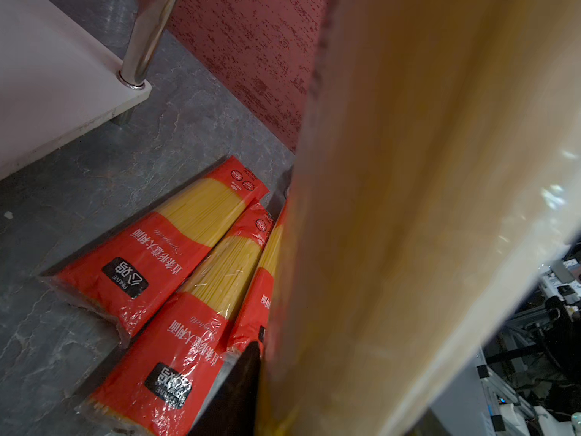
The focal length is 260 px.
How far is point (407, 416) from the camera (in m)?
0.060
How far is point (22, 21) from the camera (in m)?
0.271
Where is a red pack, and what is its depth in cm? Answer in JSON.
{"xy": [122, 279], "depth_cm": 24.8}
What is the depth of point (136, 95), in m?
0.324
